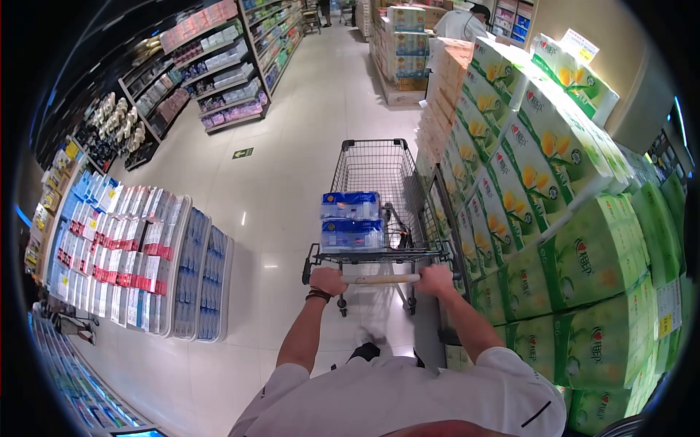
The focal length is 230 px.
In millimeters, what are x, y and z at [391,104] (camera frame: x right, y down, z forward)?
(424, -1565, 2495)

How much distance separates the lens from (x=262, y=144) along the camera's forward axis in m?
2.33

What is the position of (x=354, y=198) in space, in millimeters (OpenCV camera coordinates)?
(-13, -105, 780)

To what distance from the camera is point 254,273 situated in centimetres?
168.9

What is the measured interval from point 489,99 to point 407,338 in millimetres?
1481

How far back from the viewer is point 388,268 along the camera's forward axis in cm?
163.0

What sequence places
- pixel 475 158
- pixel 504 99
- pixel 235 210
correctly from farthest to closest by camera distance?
pixel 235 210, pixel 475 158, pixel 504 99

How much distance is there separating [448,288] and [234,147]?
2.76 metres

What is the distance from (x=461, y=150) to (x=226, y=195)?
2.15m

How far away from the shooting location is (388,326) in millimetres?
1454

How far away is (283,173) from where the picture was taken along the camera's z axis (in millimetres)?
2169

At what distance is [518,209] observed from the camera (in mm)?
556

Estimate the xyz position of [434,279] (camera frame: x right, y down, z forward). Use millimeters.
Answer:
(225, 150, 625)

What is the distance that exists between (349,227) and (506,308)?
631mm

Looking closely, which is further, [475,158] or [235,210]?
[235,210]

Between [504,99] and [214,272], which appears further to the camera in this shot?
[214,272]

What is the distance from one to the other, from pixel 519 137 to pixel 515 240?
1.063ft

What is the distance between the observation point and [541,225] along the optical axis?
0.46 m

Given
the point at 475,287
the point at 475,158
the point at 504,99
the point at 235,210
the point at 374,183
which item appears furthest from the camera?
the point at 235,210

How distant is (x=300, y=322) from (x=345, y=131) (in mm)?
2331

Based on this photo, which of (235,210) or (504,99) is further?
(235,210)

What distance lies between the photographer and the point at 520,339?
1.652 ft

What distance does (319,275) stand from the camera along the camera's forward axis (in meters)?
0.65
